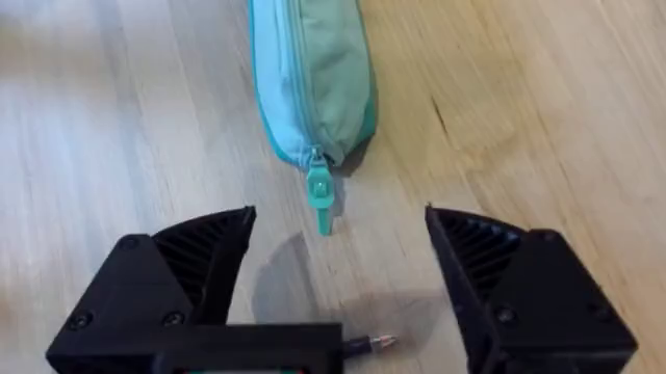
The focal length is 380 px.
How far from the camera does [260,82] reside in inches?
10.49

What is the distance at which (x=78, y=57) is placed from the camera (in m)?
0.346

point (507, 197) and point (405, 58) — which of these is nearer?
point (507, 197)

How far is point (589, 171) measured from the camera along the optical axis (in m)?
0.264

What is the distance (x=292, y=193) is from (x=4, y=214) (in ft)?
0.829

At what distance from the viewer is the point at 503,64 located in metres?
0.288

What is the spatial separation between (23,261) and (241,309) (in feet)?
0.634

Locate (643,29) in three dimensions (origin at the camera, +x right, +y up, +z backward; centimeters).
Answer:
(22.4, 11.2, -27.9)

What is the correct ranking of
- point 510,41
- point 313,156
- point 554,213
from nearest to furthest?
point 313,156, point 554,213, point 510,41

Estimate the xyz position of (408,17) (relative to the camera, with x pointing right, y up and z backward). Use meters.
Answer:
(0.057, 0.133, -0.307)

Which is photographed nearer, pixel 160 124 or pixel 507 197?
pixel 507 197

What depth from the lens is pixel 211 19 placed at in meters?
0.334

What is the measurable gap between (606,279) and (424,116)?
16.4 centimetres

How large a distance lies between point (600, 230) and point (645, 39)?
0.478ft

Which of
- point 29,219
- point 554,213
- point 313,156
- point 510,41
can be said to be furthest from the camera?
point 29,219

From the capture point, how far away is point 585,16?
0.941 feet

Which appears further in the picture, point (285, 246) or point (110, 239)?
point (110, 239)

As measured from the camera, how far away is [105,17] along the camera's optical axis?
0.350 meters

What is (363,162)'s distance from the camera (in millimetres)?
288

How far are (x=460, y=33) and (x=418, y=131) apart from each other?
0.086 m

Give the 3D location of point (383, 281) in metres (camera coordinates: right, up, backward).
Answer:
(0.032, -0.071, -0.270)

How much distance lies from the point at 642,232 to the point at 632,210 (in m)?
0.015

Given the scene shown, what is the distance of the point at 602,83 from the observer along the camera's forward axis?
0.275 meters
